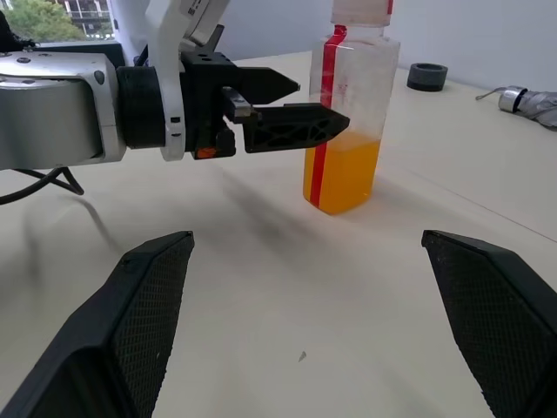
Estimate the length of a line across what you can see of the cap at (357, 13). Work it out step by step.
Real size ≈ 4.1 cm
Edge pixels: (332, 13), (391, 13)
Apparent size = 391 - 332 = 59 px
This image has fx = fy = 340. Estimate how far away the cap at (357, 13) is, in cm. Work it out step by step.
Distance = focal length × real size / apparent size = 340 × 4.1 / 59 = 23.6 cm
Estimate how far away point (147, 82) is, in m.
0.202
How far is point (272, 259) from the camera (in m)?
0.245
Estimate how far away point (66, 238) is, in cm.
26.3
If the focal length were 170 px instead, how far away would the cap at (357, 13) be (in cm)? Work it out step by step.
Distance = focal length × real size / apparent size = 170 × 4.1 / 59 = 11.8 cm
